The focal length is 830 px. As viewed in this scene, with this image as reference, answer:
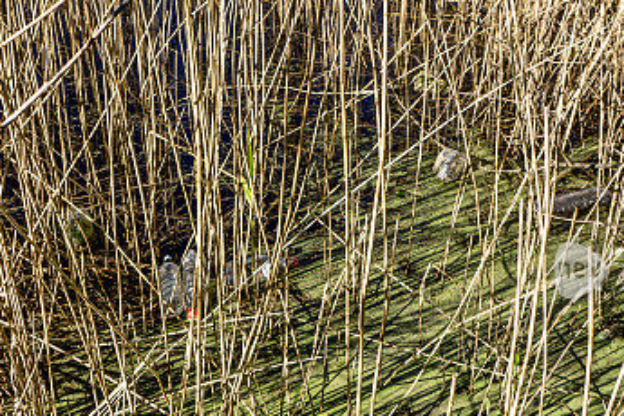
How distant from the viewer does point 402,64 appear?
292 centimetres

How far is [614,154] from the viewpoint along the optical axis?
267cm

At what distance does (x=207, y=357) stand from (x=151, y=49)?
681 mm

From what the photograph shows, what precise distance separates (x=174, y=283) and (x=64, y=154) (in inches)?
20.9

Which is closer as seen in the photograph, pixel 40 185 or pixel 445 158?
pixel 40 185

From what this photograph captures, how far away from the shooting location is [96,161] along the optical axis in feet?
9.46

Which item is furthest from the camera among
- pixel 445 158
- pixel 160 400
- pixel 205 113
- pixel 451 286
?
pixel 445 158

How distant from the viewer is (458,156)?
9.12ft

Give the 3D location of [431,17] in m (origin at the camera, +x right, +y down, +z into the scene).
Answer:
(0.40, -0.66, 3.00)

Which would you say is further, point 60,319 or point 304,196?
point 304,196

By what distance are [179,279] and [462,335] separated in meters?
0.74

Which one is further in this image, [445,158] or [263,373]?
[445,158]

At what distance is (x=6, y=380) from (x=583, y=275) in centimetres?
155

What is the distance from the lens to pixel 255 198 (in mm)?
1494

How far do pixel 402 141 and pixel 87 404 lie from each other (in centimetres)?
155

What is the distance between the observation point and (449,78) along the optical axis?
2.63 meters

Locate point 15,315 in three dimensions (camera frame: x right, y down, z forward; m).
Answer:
(-0.54, 0.20, 1.47)

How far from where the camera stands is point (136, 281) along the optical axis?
2282mm

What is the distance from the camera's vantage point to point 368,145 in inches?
114

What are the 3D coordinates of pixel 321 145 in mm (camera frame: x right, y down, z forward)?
(24, -204, 2819)

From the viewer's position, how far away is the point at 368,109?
3057mm

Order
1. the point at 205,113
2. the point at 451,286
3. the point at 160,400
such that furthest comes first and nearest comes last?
the point at 451,286
the point at 160,400
the point at 205,113

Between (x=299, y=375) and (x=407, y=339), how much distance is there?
31 cm
